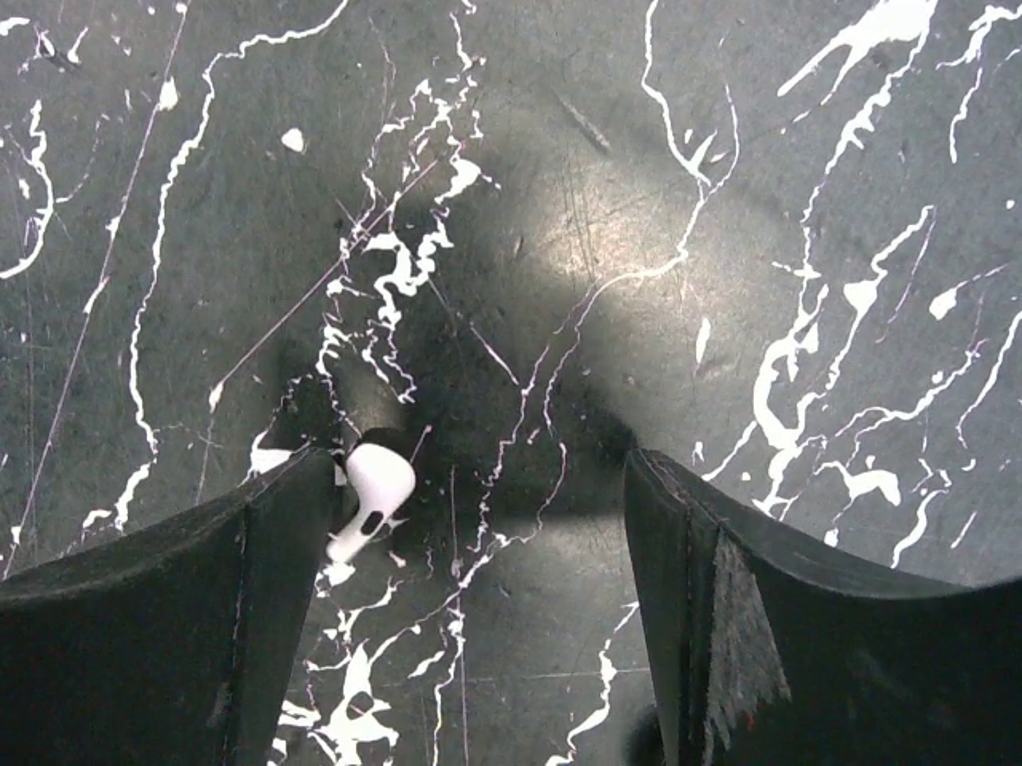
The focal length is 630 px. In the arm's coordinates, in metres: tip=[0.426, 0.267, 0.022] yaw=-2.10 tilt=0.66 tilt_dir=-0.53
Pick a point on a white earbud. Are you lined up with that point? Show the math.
White earbud: pixel (380, 477)
Going straight down, the gripper lands at: (478, 452)
Offset right in the picture: about -0.023 m
Offset up in the picture: about -0.006 m
Picture right, in the arm's axes = (cos(yaw), sin(yaw)) = (cos(-2.10), sin(-2.10)) = (-0.505, -0.863)
Picture up, in the arm's axes = (-sin(yaw), cos(yaw)) = (0.863, -0.505)
Move = offset right * picture right + offset up * picture up = -0.023 * (-0.505, -0.863) + (-0.006) * (0.863, -0.505) = (0.006, 0.023) m
Target = tip + move = (0.426, 0.267) + (0.006, 0.023) = (0.432, 0.290) m
Length of the move = sqrt(0.006^2 + 0.023^2) = 0.024 m
Lined up (within 0.02 m)? 0.024 >= 0.02, so no
